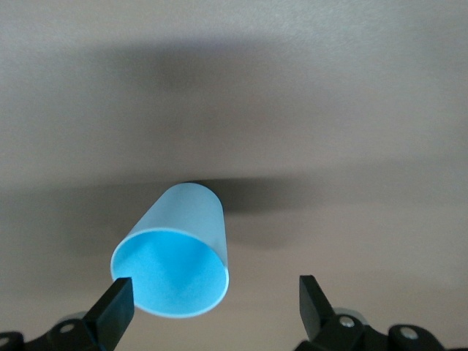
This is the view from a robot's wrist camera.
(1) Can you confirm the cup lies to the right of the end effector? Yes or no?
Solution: no
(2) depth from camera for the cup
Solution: around 24.4 centimetres
